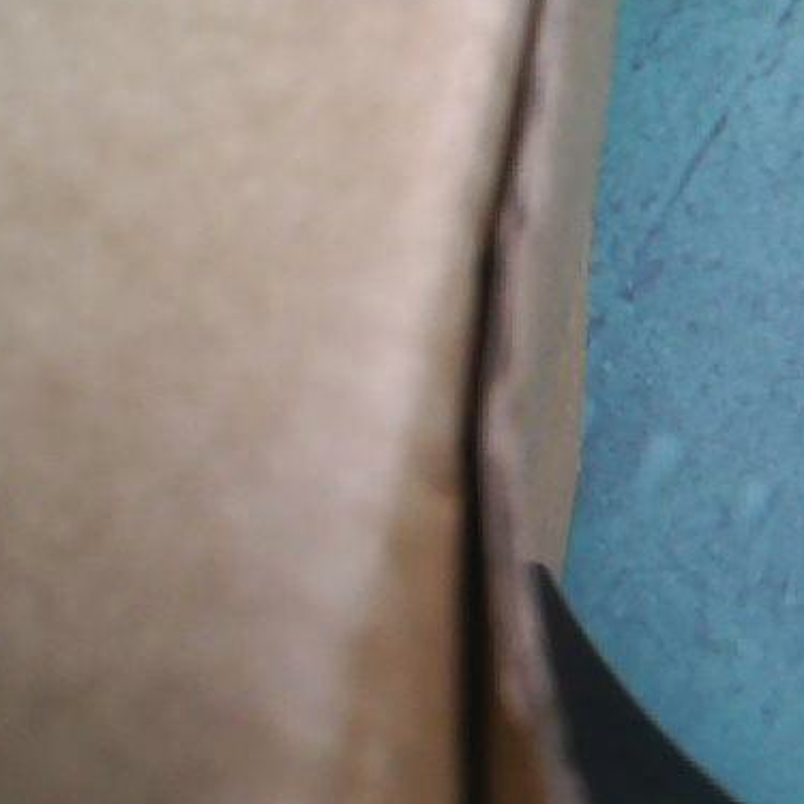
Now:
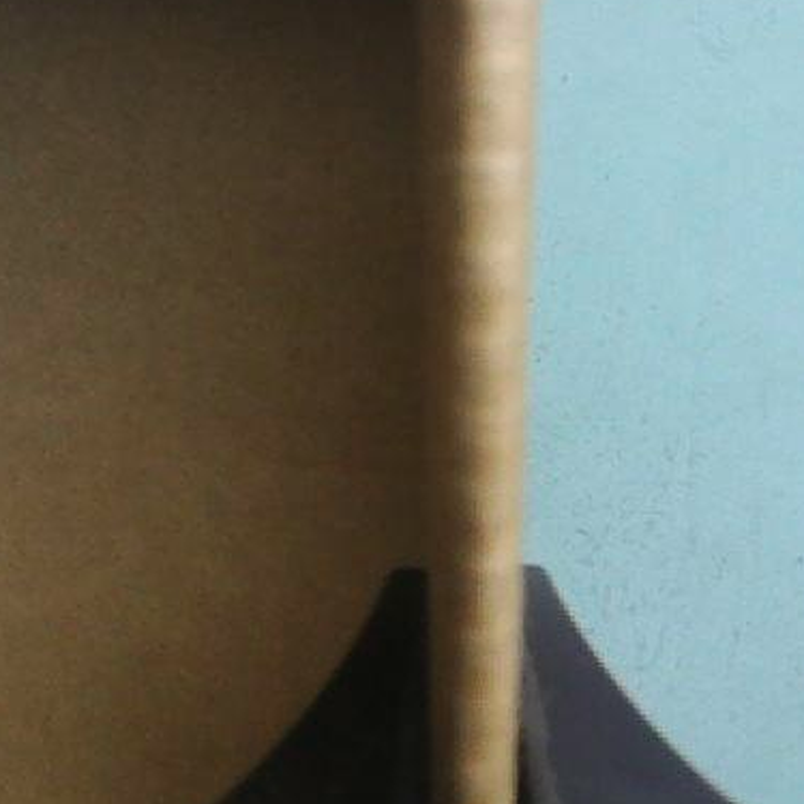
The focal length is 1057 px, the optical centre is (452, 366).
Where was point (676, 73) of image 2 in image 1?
out of view
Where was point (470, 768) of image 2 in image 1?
moved
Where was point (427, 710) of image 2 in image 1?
on the gripper
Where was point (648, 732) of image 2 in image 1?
on the gripper
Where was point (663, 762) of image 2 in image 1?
on the gripper
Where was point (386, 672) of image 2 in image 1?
on the gripper
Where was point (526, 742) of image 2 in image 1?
on the gripper
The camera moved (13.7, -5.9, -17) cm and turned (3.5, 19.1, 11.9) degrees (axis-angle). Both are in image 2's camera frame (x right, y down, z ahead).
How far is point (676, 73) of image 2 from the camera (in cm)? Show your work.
Match in image 1: out of view, so can't triangulate
Estimated depth ≈ 52.4 cm
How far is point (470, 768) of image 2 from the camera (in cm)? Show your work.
Match in image 1: it moved, so can't triangulate
Estimated depth ≈ 8.2 cm
